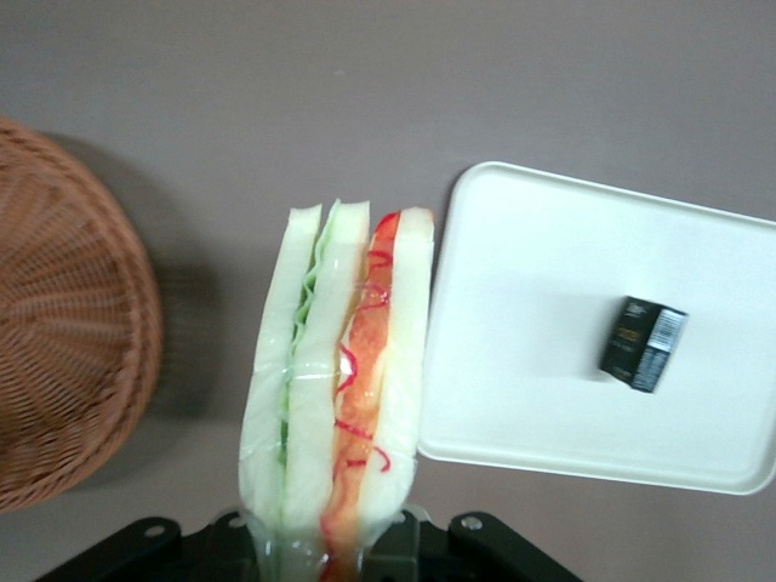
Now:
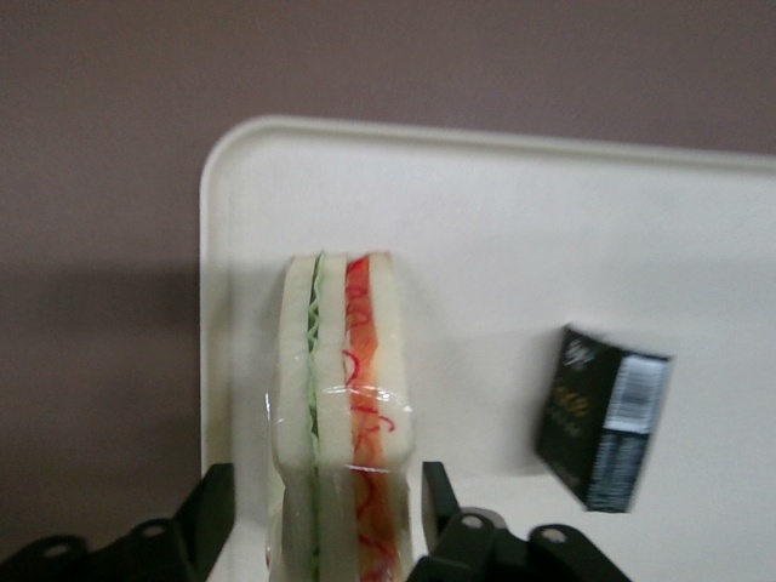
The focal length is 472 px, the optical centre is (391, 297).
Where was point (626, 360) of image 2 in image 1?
[663, 311]
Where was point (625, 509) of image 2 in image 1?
[652, 390]
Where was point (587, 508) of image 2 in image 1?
[631, 387]
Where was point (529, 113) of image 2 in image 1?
[625, 171]
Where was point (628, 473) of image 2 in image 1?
[656, 371]
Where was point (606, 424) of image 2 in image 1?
[649, 343]
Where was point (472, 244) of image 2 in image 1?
[582, 240]
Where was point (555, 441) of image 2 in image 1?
[615, 354]
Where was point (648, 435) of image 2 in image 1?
[669, 353]
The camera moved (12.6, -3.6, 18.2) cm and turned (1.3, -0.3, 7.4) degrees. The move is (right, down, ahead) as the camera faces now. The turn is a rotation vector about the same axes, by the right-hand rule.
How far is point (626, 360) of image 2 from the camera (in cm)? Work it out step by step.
Match in image 1: (663, 311)
Lens distortion: small
With the camera's turn undone = (663, 311) rotated by (-1.3, 0.3, -7.4) degrees = (667, 286)
Parallax in y = 286 - 360 = -74 px
Pixels from centre = 286 - 297 = -11 px
Depth = (focal length * move down - pixels from centre * move ahead) / parallax = (472 * (-3.6) - (-11) * 18.2) / (-74) = (-1699.2 - (-200.2)) / (-74) = -1499 / (-74) = 20.3 cm
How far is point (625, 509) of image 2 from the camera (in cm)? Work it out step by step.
Match in image 1: (652, 390)
Lens distortion: small
With the camera's turn undone = (652, 390) rotated by (-1.3, 0.3, -7.4) degrees = (667, 367)
Parallax in y = 367 - 509 = -142 px
Pixels from centre = 367 - 297 = 70 px
Depth = (focal length * move down - pixels from centre * move ahead) / parallax = (472 * (-3.6) - 70 * 18.2) / (-142) = (-1699.2 - 1274) / (-142) = -2973.2 / (-142) = 20.9 cm
